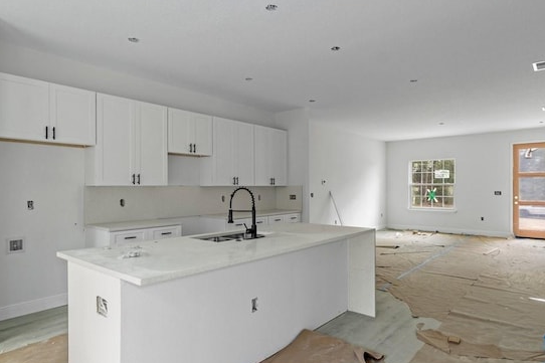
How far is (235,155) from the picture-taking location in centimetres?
551

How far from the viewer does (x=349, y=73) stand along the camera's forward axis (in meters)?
4.32

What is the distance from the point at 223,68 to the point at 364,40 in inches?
66.2

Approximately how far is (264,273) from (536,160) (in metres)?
8.54

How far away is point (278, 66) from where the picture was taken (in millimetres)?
4101

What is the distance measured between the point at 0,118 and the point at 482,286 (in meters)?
5.71

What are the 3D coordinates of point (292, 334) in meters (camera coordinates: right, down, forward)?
(0.16, 1.28, 2.86)

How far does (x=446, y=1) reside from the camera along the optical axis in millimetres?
2642

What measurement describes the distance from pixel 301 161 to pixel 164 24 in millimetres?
3763

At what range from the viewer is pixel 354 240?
367 centimetres

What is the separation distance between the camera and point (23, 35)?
10.8 ft

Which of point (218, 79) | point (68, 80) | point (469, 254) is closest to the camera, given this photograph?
point (68, 80)

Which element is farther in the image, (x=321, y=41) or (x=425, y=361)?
(x=321, y=41)

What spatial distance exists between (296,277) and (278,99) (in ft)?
11.3

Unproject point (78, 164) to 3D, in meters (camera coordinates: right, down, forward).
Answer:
(-2.24, -0.20, 4.02)

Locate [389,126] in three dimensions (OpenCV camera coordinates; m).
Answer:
(2.65, -1.25, 7.87)

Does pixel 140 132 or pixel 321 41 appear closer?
pixel 321 41

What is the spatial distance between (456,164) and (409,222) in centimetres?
205

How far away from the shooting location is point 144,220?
4518 mm

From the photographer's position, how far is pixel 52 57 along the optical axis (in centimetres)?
378

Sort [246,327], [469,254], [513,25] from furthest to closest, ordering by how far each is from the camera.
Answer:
[469,254] > [513,25] > [246,327]

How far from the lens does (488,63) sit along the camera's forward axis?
3.95 meters

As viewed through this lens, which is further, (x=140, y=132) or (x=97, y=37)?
(x=140, y=132)
